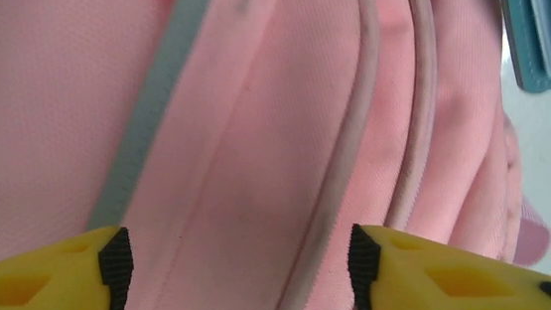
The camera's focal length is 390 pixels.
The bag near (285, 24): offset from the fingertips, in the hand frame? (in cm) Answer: right: 1.3; up: 4.4; forward: 4.0
